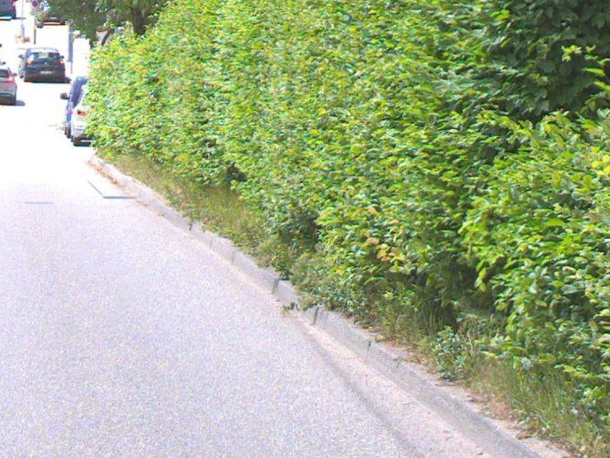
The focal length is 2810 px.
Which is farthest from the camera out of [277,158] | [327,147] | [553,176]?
[277,158]

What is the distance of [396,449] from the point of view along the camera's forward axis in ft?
39.1

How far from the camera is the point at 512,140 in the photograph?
13.5 meters

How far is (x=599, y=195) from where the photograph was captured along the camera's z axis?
10991 millimetres

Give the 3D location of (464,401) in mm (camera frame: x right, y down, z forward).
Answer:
(749, 804, 13286)

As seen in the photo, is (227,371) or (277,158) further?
(277,158)

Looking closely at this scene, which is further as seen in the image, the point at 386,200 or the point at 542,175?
the point at 386,200

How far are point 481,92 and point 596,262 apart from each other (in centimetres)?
254

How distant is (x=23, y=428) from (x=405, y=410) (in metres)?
2.16

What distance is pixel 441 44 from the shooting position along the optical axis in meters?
14.6

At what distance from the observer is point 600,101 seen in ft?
44.0

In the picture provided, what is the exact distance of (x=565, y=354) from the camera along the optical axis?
39.6 feet

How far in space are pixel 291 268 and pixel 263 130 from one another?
293 centimetres

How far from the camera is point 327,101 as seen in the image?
61.5 feet

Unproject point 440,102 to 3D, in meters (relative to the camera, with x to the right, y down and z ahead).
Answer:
(0.67, -0.62, 13.96)

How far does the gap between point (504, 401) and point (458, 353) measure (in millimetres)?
1577

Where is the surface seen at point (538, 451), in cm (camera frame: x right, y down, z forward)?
(94, 89, 1144)

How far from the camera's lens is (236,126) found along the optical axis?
2864 centimetres

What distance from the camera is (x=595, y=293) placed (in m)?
11.6

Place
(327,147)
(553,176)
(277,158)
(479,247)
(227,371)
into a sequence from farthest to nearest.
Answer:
(277,158)
(327,147)
(227,371)
(479,247)
(553,176)

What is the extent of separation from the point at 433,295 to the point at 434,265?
54cm

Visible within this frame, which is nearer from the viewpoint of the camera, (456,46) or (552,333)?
(552,333)

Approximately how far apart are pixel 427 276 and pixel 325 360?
872 millimetres
